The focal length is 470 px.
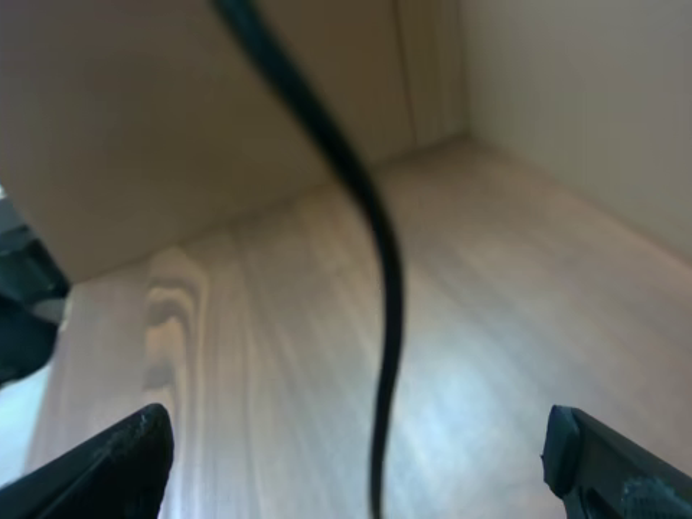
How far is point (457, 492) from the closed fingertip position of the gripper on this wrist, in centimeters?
35.9

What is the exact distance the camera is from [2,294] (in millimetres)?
2101

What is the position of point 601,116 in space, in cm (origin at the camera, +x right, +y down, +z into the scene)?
(31.7, -17.7, 56.1)

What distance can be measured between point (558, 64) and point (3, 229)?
2360 millimetres

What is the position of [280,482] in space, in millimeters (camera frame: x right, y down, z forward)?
(-63, 214, 450)

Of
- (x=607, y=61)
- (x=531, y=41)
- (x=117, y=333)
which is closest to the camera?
(x=607, y=61)

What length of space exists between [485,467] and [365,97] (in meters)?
0.627

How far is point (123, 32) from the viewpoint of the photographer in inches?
26.15

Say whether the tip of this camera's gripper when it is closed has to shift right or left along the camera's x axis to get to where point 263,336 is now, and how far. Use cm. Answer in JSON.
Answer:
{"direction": "left", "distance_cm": 11.1}

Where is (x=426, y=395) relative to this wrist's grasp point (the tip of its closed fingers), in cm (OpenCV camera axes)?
(7.9, 10.6, 38.4)

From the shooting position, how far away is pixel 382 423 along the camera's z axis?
1.515ft

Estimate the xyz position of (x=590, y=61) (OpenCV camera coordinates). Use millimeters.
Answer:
(293, -238, 544)

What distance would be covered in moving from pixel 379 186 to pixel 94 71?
463mm

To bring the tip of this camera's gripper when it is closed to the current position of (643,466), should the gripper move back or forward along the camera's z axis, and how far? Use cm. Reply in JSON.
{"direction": "back", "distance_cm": 2.8}

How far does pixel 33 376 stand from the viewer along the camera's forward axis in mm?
1911

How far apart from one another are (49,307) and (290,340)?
6.446 feet

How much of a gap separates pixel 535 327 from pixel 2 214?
7.701ft

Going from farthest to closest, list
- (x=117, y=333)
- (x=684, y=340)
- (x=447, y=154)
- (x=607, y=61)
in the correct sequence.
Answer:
1. (x=447, y=154)
2. (x=117, y=333)
3. (x=607, y=61)
4. (x=684, y=340)

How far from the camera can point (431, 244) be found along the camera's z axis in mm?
665

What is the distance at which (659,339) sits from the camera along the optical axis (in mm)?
456

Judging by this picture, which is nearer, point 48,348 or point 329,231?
point 329,231

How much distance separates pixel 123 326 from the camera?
0.709m

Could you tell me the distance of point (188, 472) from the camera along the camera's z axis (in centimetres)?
48.7

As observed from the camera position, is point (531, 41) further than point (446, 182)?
No

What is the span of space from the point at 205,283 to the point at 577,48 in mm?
610

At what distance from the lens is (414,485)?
0.413m
